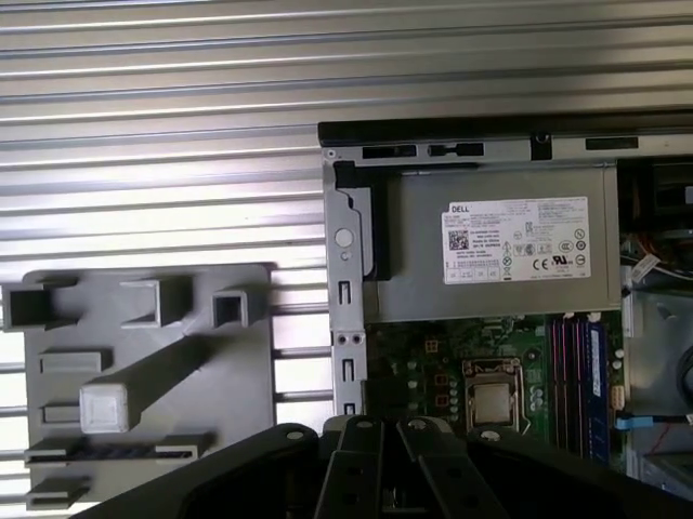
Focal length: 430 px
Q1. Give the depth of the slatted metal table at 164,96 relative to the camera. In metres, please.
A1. About 0.374 m from the camera.

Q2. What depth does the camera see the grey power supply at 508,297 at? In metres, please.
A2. 0.224 m from the camera.

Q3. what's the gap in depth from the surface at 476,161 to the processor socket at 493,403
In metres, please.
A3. 0.152 m behind.

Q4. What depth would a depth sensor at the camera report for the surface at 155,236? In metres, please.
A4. That's 0.378 m.

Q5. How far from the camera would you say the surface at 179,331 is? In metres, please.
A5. 0.373 m or so.

